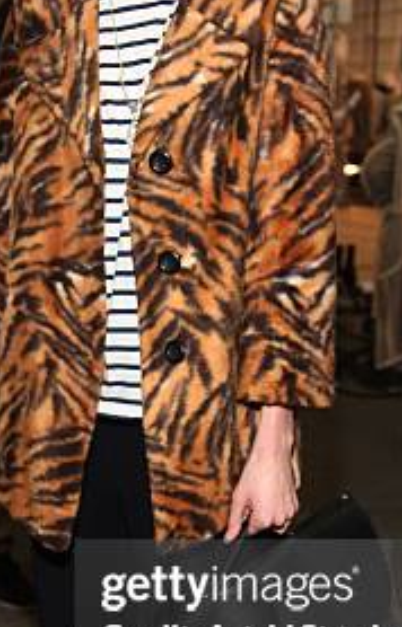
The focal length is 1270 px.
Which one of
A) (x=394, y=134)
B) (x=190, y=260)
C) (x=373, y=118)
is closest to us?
(x=190, y=260)

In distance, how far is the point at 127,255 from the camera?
1.51 m

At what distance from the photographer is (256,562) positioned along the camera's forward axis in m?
1.49

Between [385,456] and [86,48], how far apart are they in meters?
3.48

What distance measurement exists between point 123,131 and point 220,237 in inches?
6.8

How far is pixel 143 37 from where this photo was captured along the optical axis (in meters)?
1.51

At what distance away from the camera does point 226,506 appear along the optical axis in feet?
4.93

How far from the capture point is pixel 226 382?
147 centimetres

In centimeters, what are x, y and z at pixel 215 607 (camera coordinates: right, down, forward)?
(2, 34, 145)

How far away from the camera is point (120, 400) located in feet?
5.02

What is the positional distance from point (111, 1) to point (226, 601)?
731 mm

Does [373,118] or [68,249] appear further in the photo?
[373,118]

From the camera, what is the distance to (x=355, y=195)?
52.3ft

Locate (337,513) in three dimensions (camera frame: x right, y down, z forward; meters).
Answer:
(0.17, 0.25, 1.57)

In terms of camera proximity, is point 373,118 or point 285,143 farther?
point 373,118

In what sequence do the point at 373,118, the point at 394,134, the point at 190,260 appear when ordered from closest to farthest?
the point at 190,260 → the point at 394,134 → the point at 373,118

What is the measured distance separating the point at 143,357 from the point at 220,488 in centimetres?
18

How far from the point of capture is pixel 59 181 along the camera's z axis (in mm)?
1525

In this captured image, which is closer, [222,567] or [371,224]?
[222,567]

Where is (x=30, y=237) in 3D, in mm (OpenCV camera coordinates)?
(-208, -92, 1547)

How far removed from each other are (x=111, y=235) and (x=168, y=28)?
0.25 metres

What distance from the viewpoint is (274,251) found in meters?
1.47

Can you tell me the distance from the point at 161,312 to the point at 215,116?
23 cm
